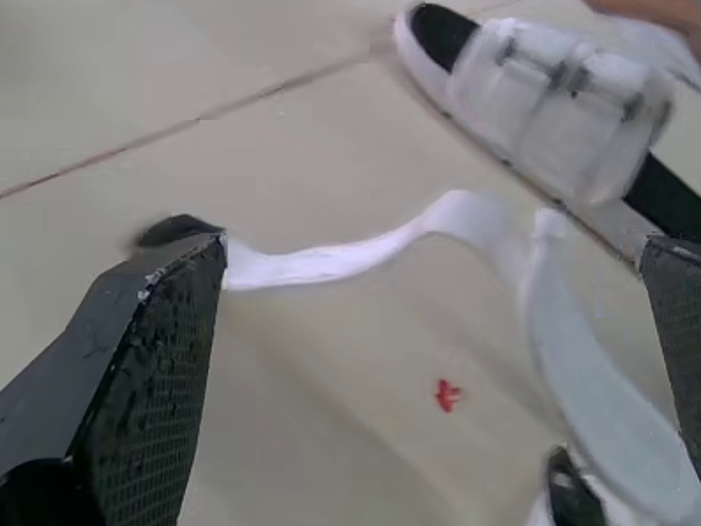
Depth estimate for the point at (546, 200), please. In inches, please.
Approximately 14.4 inches.
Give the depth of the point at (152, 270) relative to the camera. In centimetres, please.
About 8.0 centimetres from the camera.
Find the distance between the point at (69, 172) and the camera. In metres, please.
Maybe 0.219 metres.
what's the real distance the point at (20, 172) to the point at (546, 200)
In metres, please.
Approximately 0.255 metres.
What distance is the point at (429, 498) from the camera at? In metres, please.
0.207 metres from the camera.
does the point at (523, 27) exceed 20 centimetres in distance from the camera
yes
